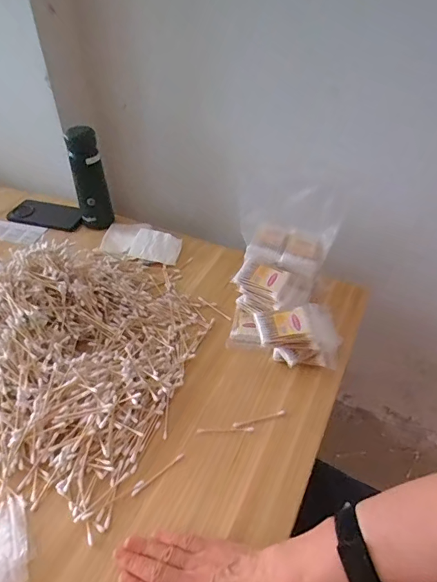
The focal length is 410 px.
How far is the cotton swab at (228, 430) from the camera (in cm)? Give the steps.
Edge pixels: (196, 431), (254, 429)
Real span ≈ 7.0 cm
Span in pixels = √((254 - 196)² + (431 - 429)²) = 58 px
Distance from the camera = focal length · real span / span in pixels = 410 · 7.0 / 58 = 49.5 cm
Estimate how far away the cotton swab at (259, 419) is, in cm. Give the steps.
Edge pixels: (232, 426), (285, 412)
Real span ≈ 6.8 cm
Span in pixels = √((285 - 232)² + (426 - 412)²) = 55 px
Distance from the camera = focal length · real span / span in pixels = 410 · 6.8 / 55 = 50.7 cm
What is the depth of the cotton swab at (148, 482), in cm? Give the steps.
Edge pixels: (130, 495), (183, 453)
Real span ≈ 7.4 cm
Span in pixels = √((183 - 130)² + (495 - 453)²) = 68 px
Distance from the camera = focal length · real span / span in pixels = 410 · 7.4 / 68 = 44.6 cm
